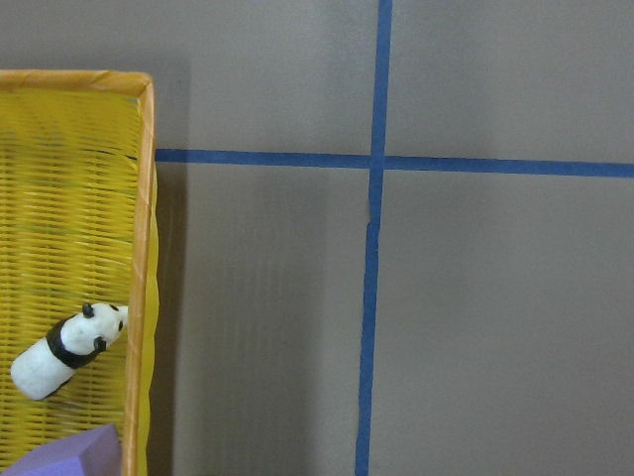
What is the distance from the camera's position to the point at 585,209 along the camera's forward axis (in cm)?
33.0

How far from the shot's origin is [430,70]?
339mm

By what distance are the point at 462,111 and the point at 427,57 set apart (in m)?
0.048

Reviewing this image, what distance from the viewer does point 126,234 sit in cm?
34.6

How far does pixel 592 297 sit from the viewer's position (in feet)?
1.079

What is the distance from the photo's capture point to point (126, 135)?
1.070 feet

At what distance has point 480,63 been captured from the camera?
0.336 m

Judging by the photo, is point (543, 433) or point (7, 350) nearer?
point (543, 433)

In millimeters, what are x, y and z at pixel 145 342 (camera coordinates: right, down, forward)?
(-109, 67, 289)

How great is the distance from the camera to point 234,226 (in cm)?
34.8

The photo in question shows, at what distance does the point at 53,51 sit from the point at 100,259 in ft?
0.560

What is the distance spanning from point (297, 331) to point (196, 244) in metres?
0.102

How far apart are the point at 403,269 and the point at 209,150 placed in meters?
0.172

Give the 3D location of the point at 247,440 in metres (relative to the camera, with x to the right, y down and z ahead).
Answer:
(-0.054, 0.154, 0.346)

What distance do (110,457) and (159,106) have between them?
0.260 metres

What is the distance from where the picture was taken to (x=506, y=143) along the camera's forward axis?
334 mm

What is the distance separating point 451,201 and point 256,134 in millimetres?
154

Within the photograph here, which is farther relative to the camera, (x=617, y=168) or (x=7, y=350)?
(x=7, y=350)

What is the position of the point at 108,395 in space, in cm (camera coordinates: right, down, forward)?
(-15.9, 12.0, 34.7)

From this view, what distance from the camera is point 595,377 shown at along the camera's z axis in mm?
328
